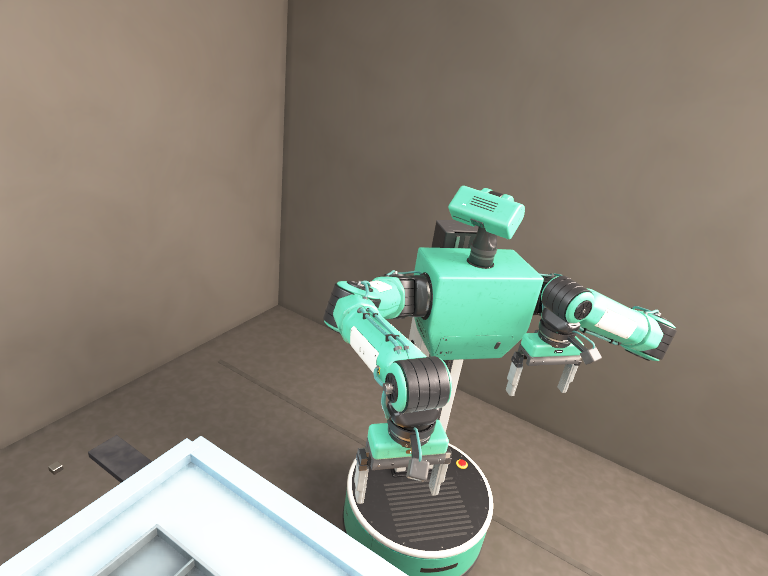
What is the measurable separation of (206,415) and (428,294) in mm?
1650

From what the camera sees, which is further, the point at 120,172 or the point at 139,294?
the point at 139,294

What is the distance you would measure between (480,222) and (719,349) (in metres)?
1.52

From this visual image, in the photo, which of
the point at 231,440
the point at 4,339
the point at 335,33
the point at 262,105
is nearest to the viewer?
the point at 4,339

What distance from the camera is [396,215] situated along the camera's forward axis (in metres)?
2.78

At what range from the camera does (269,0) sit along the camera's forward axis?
2.58 metres

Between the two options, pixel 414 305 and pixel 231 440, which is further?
pixel 231 440

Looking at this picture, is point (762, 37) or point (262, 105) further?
point (262, 105)

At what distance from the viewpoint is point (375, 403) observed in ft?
9.04

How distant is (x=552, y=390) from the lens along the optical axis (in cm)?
263.2

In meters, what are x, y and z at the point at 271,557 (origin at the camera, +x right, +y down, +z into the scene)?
(-0.254, 0.610, 1.127)

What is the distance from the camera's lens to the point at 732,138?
1.88m

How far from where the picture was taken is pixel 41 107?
1859 mm

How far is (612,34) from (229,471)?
207.8cm

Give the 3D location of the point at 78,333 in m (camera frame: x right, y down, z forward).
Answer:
(-1.414, 0.211, 2.305)

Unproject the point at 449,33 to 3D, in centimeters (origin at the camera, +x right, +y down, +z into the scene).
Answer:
(30.1, -117.1, 229.3)

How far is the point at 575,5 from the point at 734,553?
2.43 metres

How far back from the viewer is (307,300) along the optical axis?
3.38m

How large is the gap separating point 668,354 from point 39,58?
2815mm

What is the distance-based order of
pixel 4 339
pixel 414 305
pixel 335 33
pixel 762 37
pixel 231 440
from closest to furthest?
1. pixel 414 305
2. pixel 762 37
3. pixel 4 339
4. pixel 231 440
5. pixel 335 33

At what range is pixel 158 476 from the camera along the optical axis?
48.91 inches

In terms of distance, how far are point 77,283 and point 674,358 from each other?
2.70 m

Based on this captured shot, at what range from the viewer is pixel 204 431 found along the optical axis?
2420 millimetres
